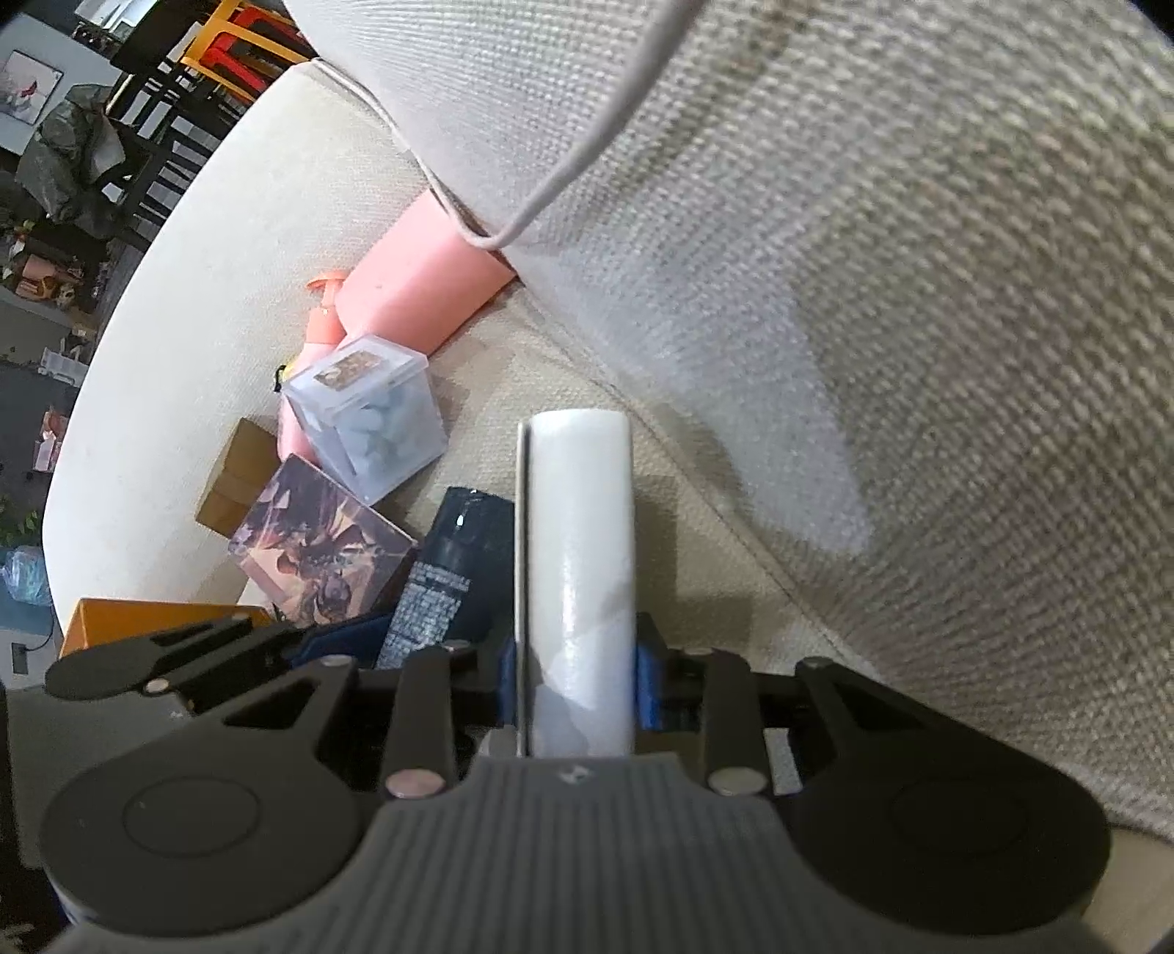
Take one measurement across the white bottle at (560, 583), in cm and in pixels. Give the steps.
Actual span ≈ 2.8 cm
Edges: (515, 583), (635, 583)
Apparent span = 635 − 515 = 120 px
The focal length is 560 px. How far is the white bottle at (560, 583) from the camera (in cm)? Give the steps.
Depth = focal length × actual span / apparent span = 560 × 2.8 / 120 = 13.1 cm
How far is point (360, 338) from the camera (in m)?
0.234
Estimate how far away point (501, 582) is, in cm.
18.2
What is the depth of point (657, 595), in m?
0.209
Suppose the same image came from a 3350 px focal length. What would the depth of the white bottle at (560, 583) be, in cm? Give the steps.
Depth = focal length × actual span / apparent span = 3350 × 2.8 / 120 = 78.2 cm
